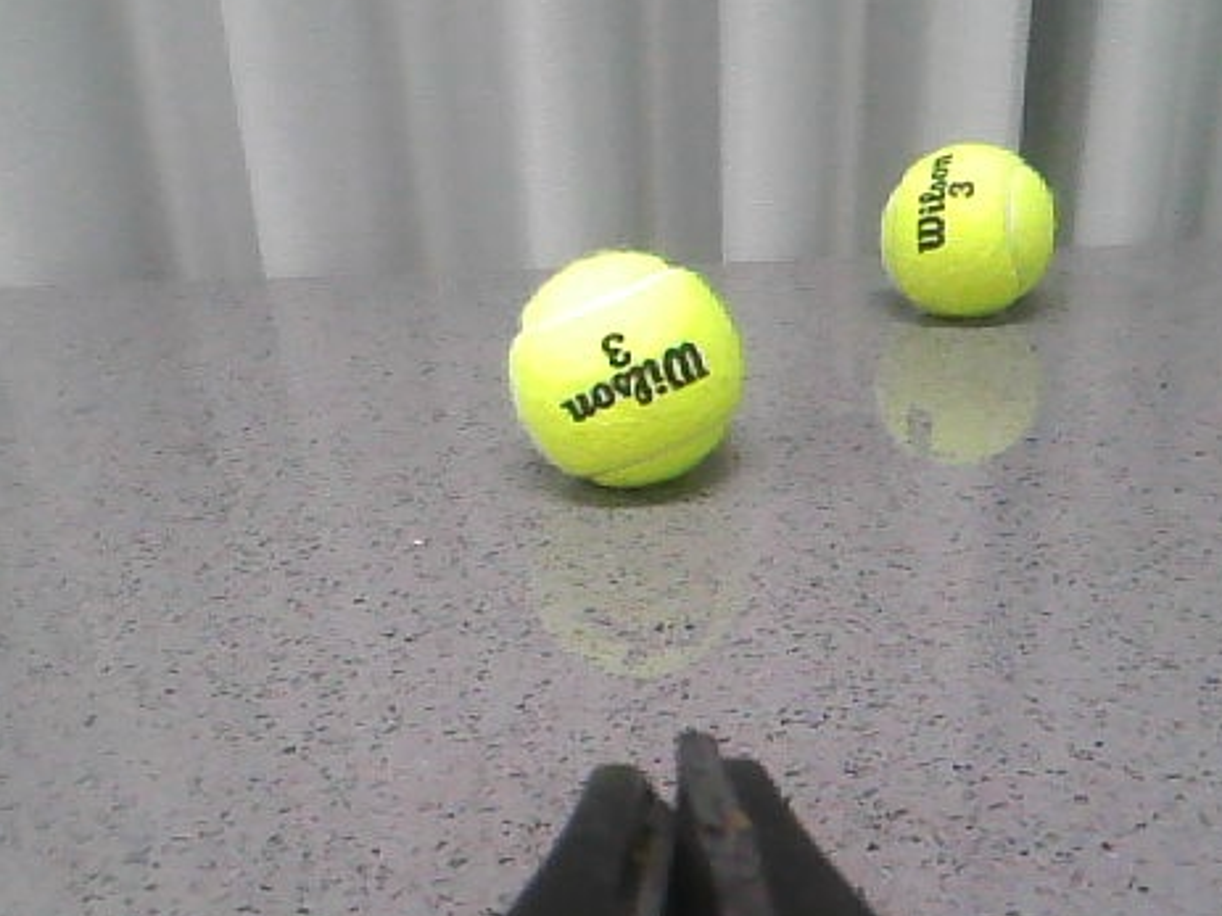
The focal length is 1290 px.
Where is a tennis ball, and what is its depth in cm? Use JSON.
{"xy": [629, 368], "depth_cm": 35.6}
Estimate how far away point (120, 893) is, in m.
0.233
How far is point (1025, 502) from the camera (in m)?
0.367
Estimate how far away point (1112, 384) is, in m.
0.456
